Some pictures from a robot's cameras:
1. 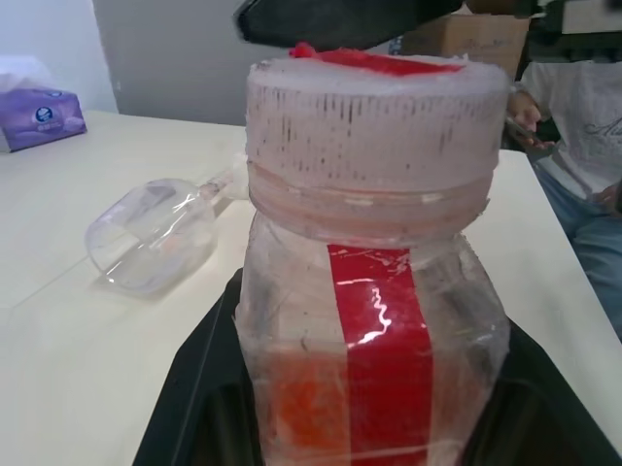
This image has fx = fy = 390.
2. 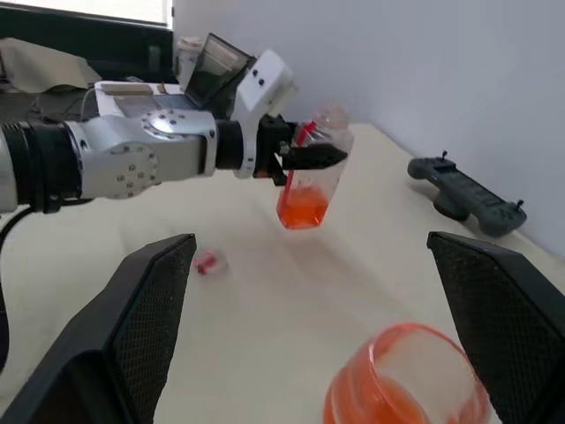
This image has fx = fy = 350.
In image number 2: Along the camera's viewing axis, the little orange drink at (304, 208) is 40 centimeters out.
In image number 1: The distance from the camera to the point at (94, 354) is 23 centimeters.
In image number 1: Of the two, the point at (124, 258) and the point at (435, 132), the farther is the point at (124, 258).
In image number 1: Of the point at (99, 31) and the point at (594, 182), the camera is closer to the point at (99, 31).
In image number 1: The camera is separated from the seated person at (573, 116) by 88 centimeters.
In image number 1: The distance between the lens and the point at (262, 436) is 6 centimeters.
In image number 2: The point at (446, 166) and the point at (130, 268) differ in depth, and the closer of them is the point at (130, 268).
